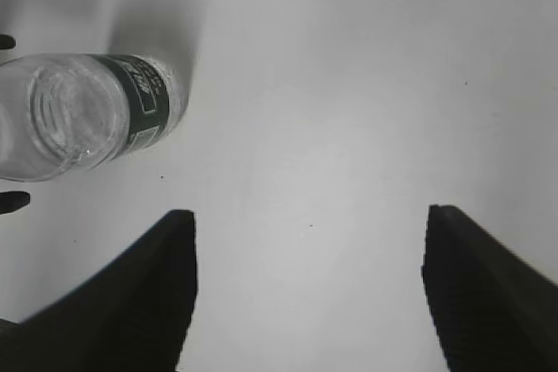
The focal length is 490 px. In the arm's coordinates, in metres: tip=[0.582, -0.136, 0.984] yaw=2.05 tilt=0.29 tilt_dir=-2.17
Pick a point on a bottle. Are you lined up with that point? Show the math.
Bottle: at (88, 114)
Where the gripper would land: (349, 125)
Gap right in the picture ≈ -0.108 m
Gap up in the picture ≈ 0.019 m
Picture right, in the arm's axes = (cos(yaw), sin(yaw)) = (cos(2.05), sin(2.05)) = (-0.461, 0.887)
Picture up, in the arm's axes = (-sin(yaw), cos(yaw)) = (-0.887, -0.461)
Move = gap right · picture right + gap up · picture up = -0.108 · (-0.461, 0.887) + 0.019 · (-0.887, -0.461) = (0.033, -0.105) m
Goal = tip + move = (0.582, -0.136) + (0.033, -0.105) = (0.615, -0.241) m
Length of the move = √(0.033² + (-0.105)²) = 0.110 m
Lined up (within 0.02 m)? 0.110 ≥ 0.02, so no
